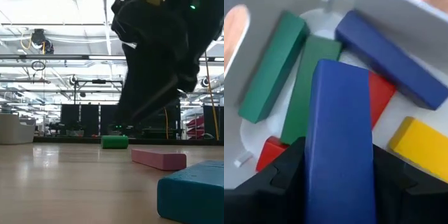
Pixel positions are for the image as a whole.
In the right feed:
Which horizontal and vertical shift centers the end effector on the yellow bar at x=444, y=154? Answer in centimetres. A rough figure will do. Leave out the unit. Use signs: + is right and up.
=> [7, -1]
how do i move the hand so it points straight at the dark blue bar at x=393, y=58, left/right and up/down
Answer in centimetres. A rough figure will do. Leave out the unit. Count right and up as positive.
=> [4, 4]
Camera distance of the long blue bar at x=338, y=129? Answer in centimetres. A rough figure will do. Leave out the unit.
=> 8
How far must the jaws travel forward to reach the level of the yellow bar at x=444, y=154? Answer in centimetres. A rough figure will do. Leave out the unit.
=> 1
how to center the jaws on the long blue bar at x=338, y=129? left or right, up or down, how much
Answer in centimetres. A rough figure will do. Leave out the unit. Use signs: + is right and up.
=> [0, 2]
